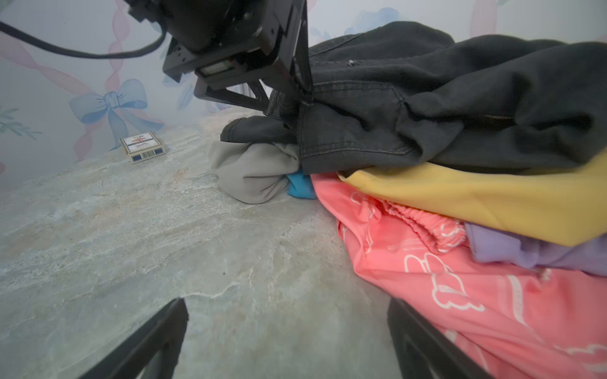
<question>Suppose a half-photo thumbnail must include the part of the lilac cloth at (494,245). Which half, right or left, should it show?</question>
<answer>right</answer>
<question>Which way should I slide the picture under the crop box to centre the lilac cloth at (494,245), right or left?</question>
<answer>left</answer>
